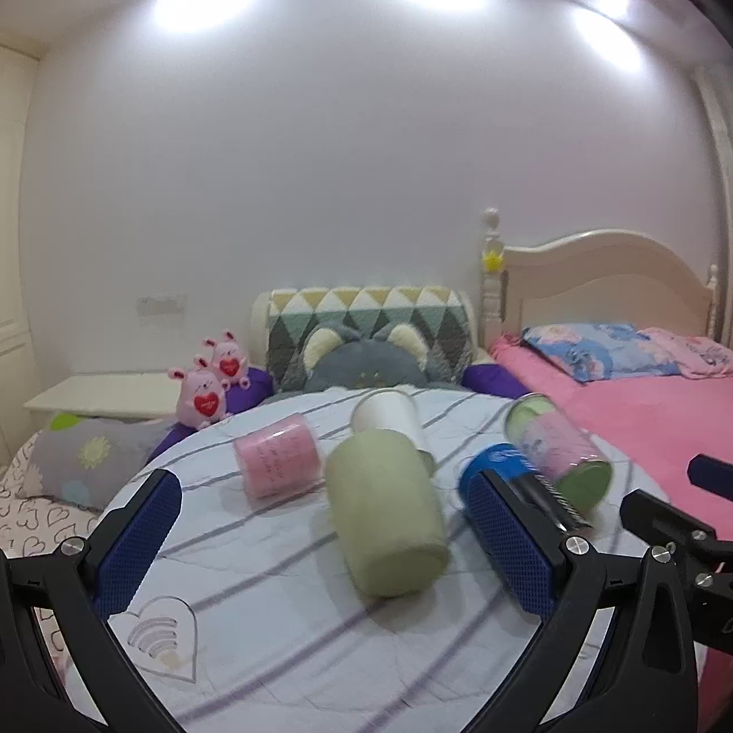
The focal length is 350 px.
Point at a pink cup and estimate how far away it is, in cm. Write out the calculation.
Position in the image: (278, 456)
Edge pixels: (241, 470), (316, 445)
Size in the image = √((316 - 241)² + (470 - 445)²) = 79 px
Physical size ≈ 6.7 cm
Distance from the camera = focal length · physical size / size in the image = 350 · 6.7 / 79 = 29.7 cm
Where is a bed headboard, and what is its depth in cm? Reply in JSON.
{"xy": [604, 273], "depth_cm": 106.7}
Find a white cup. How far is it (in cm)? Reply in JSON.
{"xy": [391, 408], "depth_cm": 31.3}
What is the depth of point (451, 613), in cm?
16.7
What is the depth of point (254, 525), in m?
0.257
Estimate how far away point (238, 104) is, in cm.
100.7
